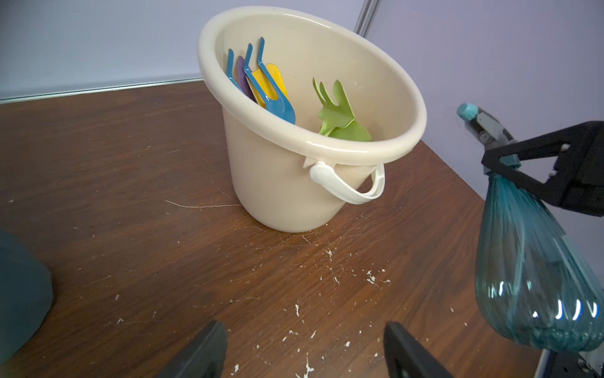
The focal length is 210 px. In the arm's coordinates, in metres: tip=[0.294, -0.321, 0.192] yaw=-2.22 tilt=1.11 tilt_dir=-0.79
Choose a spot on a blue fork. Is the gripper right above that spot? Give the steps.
Blue fork: at (281, 108)
Going straight down, the gripper lands at: (260, 349)
Offset right in the image: about -0.012 m (as if seen from straight overhead; perspective puts the point's pixel right of the landing spot)
Offset up in the image: about 0.224 m
Image right, in the arm's axes = (cos(yaw), sin(yaw)) = (cos(-2.22), sin(-2.22)) = (-0.605, -0.797)
Image up, in the arm's axes = (-sin(yaw), cos(yaw)) = (0.797, -0.605)
Move = offset right * image right + offset up * image up = -0.012 * (-0.605, -0.797) + 0.224 * (0.797, -0.605) = (0.186, -0.126) m
New position = tip + move = (0.294, -0.321) + (0.186, -0.126) = (0.480, -0.447) m
Length of the move = sqrt(0.186^2 + (-0.126)^2) = 0.225 m
Lined up (within 0.02 m)? 0.225 >= 0.02, so no
